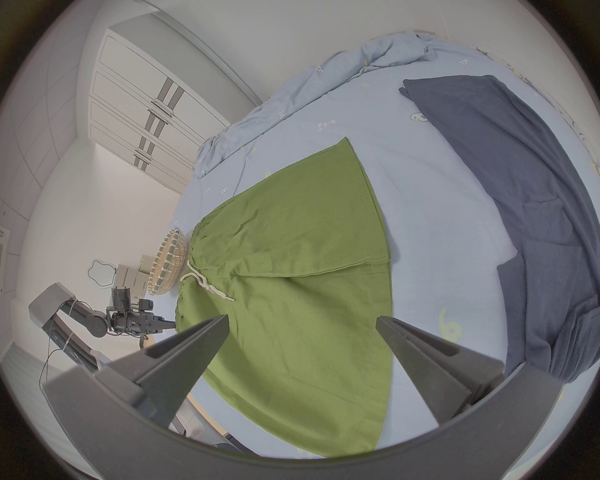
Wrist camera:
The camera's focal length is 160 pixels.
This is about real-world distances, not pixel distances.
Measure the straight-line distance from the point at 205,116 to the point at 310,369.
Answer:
Approx. 158.9 cm.
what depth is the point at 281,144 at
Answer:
Approx. 43.6 cm.
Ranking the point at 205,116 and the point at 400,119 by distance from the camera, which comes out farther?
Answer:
The point at 205,116.
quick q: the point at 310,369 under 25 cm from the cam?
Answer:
Yes.
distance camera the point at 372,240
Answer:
Approx. 17.9 cm.
